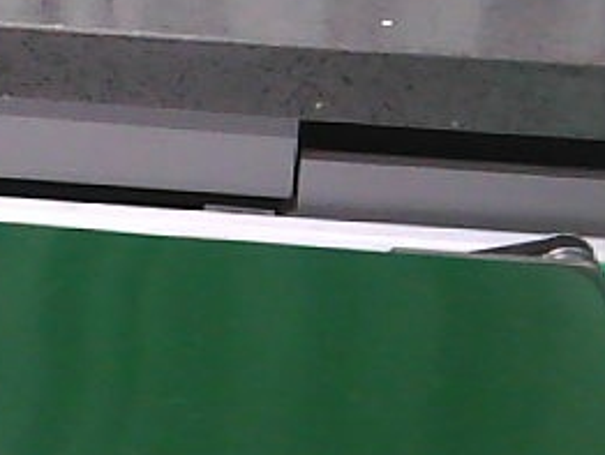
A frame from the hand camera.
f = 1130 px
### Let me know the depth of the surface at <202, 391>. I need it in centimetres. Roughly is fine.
About 33 cm from the camera.

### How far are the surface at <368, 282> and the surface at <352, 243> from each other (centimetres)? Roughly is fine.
They're about 19 cm apart.

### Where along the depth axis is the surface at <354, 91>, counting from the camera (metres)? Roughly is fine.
Approximately 0.58 m.

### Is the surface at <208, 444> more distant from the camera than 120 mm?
yes

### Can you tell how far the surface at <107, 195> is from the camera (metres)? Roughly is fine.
The depth is 0.62 m.

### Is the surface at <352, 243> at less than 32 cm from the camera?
no

